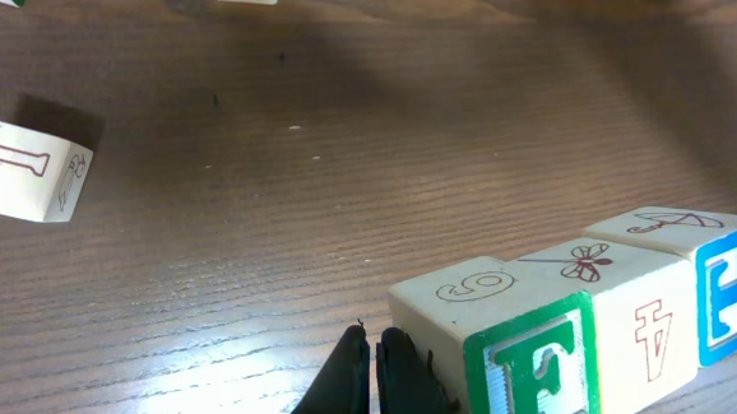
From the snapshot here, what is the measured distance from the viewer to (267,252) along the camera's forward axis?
0.196 meters

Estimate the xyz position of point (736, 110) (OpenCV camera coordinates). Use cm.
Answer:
(28.9, -7.6, 31.6)

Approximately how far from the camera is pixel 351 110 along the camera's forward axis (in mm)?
212

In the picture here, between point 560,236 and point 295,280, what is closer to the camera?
point 295,280

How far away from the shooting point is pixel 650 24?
0.941 ft

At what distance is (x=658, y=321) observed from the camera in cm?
8.4

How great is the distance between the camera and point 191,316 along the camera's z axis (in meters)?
0.185

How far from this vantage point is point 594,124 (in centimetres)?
26.7

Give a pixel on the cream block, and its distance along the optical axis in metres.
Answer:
(639, 315), 0.082 metres

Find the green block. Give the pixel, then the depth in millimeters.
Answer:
[532, 359], 72 millimeters

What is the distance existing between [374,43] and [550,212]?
145mm

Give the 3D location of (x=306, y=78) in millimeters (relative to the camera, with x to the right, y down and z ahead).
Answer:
(-31, -64, 205)

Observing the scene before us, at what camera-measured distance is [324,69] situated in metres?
0.208

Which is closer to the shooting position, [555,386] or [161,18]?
[555,386]

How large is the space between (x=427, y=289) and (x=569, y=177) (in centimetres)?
20.8

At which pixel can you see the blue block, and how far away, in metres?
(732,292), 0.095 metres

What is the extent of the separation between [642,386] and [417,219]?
0.145m

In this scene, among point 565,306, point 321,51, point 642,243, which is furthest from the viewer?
point 321,51

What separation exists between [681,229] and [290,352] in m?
0.164

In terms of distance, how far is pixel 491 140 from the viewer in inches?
9.43
